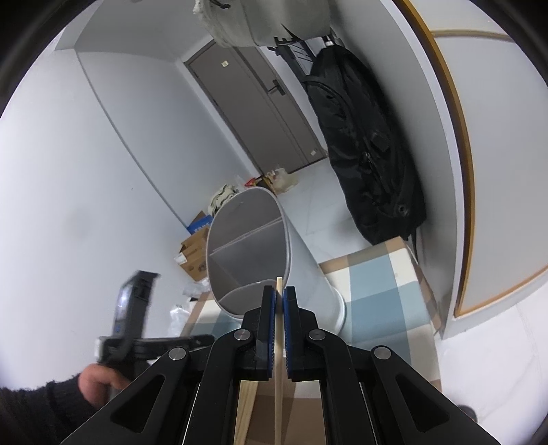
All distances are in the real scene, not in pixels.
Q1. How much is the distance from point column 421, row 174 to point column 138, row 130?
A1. 68.3 inches

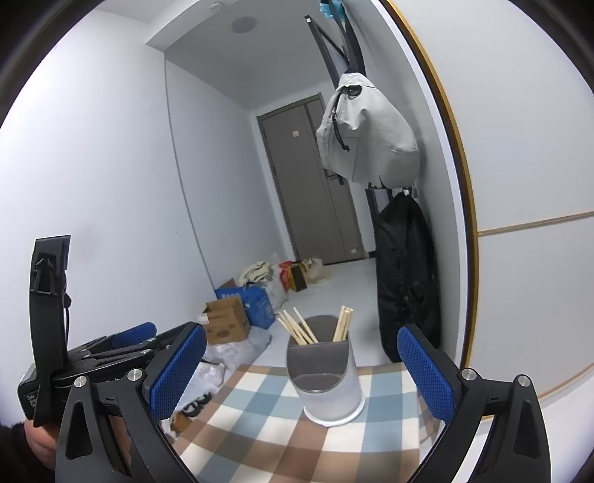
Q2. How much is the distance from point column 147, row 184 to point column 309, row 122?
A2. 76.7 inches

